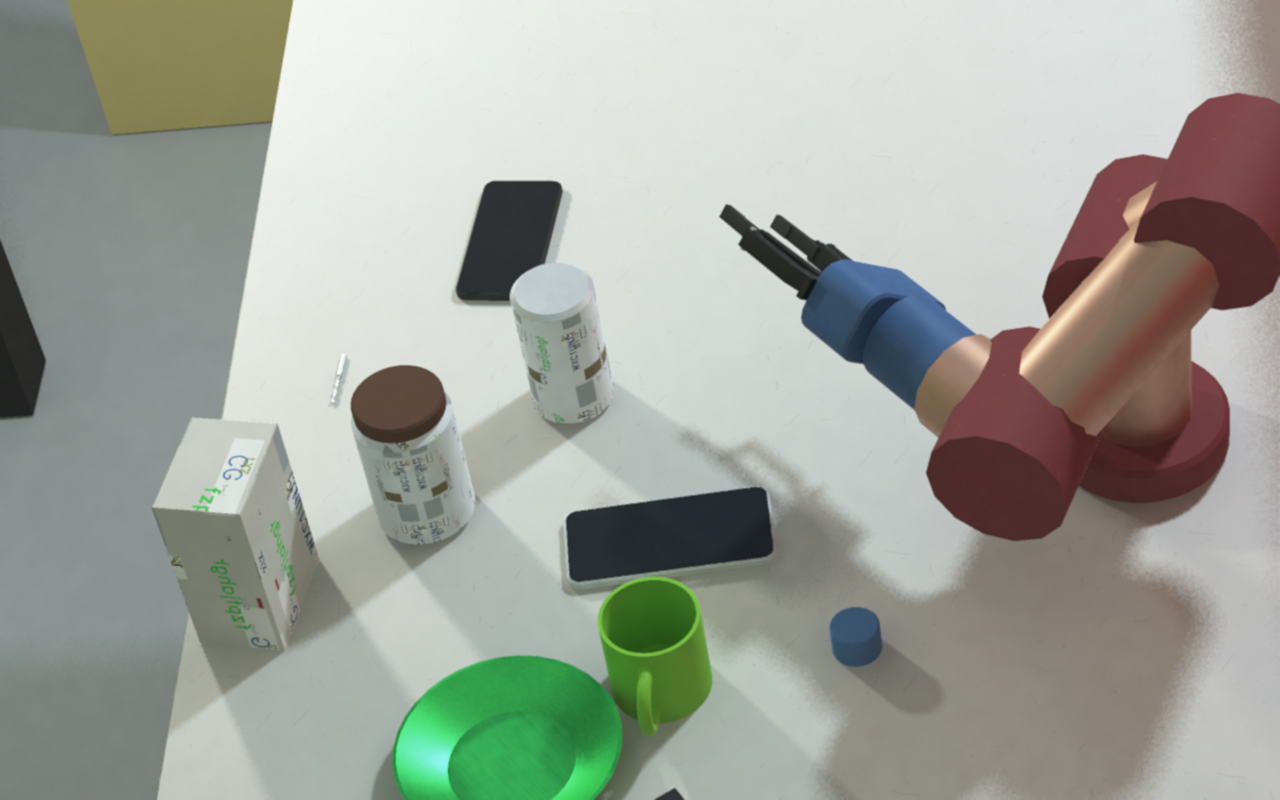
(1) Depth to the plate at (509, 734), please.
Solution: 2.24 meters
(2) distance camera the can at (562, 342)
Solution: 2.39 meters
(3) What's the depth of the spot at (594, 692) in this frame?
Solution: 2.24 meters
(4) From the camera, how far is the box at (237, 533)?
Solution: 2.24 meters
